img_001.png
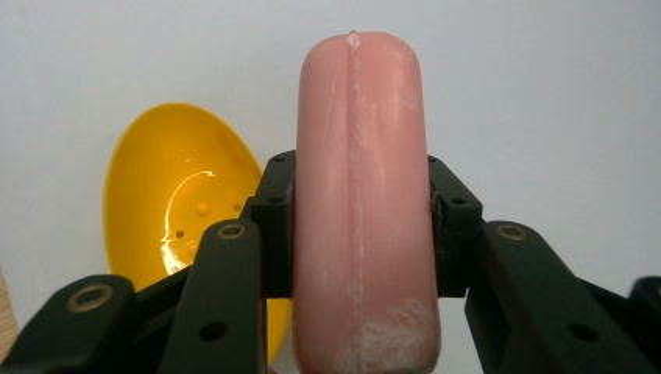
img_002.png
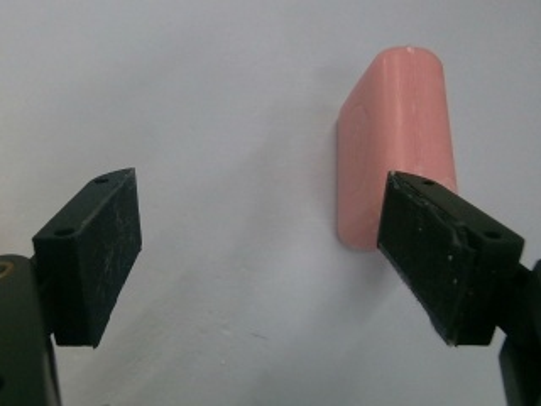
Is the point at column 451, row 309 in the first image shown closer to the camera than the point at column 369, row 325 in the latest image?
no
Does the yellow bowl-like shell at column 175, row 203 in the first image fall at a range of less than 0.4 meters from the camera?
yes
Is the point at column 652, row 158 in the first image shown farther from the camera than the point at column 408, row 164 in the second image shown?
yes
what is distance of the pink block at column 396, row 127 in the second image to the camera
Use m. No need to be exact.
0.14 meters
